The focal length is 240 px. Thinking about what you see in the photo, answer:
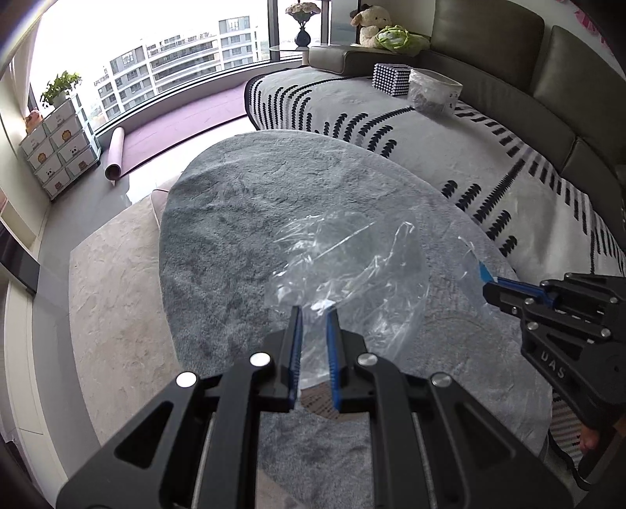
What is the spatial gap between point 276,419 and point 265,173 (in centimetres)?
43.6

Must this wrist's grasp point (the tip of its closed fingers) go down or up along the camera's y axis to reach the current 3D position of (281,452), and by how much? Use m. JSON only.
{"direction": "down", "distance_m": 0.192}

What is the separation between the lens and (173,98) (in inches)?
68.40

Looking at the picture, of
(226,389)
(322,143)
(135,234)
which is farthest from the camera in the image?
(135,234)

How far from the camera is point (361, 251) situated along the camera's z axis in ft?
0.507

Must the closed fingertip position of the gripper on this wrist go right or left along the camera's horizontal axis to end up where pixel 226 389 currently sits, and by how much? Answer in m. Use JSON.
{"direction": "left", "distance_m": 0.027}

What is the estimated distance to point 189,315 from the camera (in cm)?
29.7

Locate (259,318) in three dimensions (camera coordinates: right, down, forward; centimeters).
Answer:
(-7.2, 8.3, 30.0)

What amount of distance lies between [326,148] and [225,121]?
1.416 m

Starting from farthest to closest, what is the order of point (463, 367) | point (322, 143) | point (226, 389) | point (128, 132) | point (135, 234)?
point (128, 132) > point (135, 234) > point (322, 143) > point (463, 367) > point (226, 389)

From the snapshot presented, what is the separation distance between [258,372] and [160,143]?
1961 mm

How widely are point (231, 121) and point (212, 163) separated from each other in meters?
1.316

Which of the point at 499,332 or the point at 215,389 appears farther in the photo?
the point at 499,332

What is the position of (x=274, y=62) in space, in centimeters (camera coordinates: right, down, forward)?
(-47.9, -230.9, 217.2)

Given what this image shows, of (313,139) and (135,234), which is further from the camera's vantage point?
(135,234)

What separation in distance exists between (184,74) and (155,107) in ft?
1.745

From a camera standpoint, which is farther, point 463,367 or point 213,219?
point 213,219

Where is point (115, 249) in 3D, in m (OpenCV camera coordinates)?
(-0.954, -0.026, 0.859)

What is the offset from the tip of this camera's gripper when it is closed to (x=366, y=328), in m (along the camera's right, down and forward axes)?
(0.035, 0.015, 0.022)

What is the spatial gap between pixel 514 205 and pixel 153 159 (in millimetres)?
1878

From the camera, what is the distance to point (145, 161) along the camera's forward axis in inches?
49.96

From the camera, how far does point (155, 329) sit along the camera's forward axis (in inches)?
26.43

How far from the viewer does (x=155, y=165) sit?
1232mm

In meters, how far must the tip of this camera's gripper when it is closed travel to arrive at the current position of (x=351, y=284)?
0.032

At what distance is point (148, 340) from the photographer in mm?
647

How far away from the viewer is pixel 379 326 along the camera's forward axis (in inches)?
5.94

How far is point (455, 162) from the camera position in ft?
1.583
